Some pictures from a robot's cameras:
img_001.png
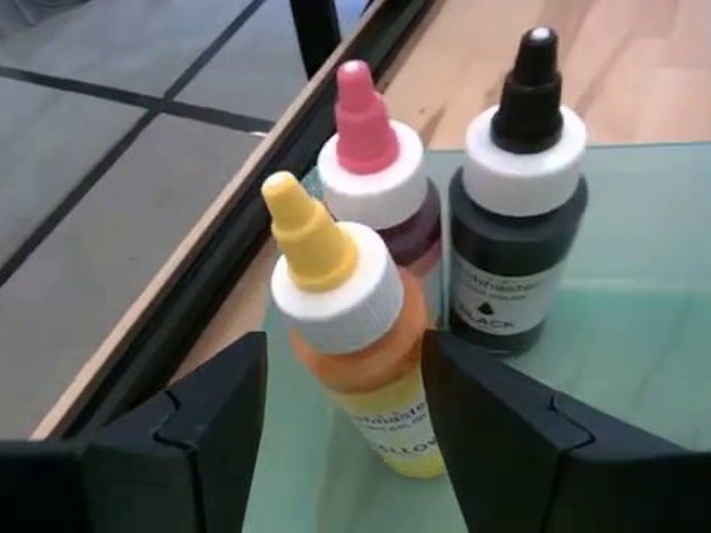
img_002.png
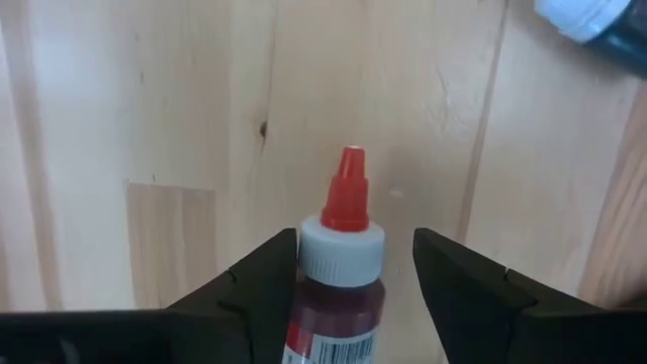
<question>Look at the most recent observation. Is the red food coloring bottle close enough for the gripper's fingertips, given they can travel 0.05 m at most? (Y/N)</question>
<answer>Y</answer>
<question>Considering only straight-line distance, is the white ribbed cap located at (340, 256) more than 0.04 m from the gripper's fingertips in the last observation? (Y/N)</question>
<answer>N</answer>
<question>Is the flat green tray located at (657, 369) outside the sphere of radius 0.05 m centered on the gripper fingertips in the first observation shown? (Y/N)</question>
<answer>Y</answer>
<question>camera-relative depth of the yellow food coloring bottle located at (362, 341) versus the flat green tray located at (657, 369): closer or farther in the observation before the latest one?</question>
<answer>closer</answer>
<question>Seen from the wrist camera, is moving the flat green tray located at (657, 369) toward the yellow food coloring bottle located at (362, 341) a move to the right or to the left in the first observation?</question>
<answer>left</answer>
